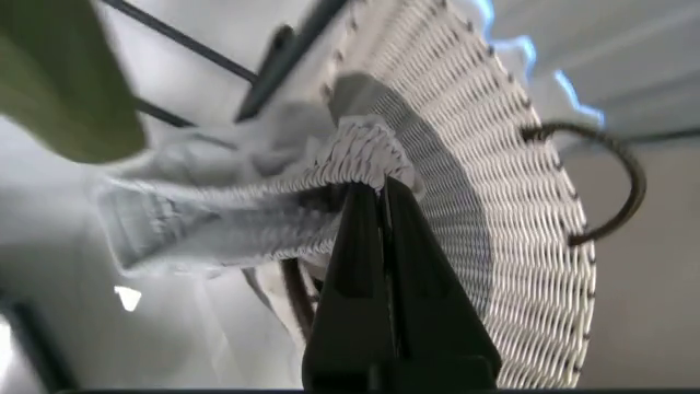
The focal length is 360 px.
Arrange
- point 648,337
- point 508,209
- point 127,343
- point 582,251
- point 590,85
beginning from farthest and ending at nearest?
point 590,85 → point 648,337 → point 127,343 → point 508,209 → point 582,251

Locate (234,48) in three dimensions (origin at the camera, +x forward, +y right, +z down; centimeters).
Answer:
(68.9, -22.0, -29.1)

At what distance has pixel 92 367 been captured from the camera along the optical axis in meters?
0.57

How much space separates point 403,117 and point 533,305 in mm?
301

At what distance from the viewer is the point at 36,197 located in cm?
54.6

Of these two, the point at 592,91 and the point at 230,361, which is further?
the point at 592,91

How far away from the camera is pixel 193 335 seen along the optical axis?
0.63m

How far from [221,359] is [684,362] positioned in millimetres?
916

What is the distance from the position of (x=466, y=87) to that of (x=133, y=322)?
629 mm

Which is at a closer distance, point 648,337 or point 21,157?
point 21,157

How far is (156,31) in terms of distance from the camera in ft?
2.07

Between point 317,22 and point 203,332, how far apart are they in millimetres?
561

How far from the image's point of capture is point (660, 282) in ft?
2.60

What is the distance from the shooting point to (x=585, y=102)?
1092mm

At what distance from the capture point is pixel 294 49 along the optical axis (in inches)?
15.64

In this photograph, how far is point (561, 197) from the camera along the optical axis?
1.283 ft

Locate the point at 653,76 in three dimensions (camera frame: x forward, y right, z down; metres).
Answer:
(0.906, 0.792, -0.314)

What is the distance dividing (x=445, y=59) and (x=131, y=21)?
556 millimetres

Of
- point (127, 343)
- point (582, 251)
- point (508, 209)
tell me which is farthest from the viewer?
point (127, 343)

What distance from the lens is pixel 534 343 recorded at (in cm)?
42.7

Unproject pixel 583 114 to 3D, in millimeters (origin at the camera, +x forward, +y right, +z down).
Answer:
(1138, 765, -269)

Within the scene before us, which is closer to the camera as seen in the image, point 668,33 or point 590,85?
point 668,33

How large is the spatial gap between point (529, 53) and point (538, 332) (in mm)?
885
